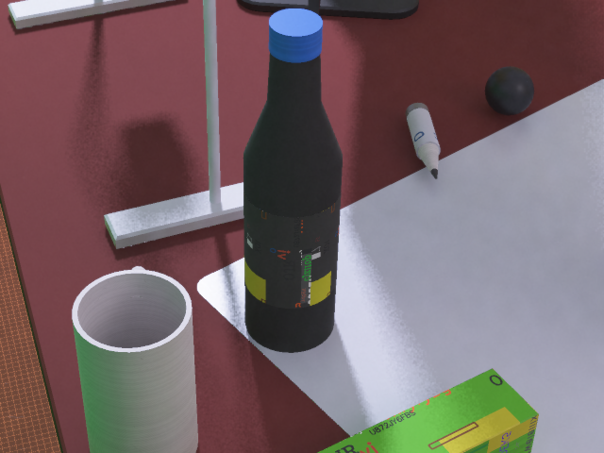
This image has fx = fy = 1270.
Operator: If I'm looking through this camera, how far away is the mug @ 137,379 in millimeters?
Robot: 688
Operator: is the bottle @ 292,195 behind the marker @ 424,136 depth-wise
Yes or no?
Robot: No
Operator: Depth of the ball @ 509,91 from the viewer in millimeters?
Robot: 1015
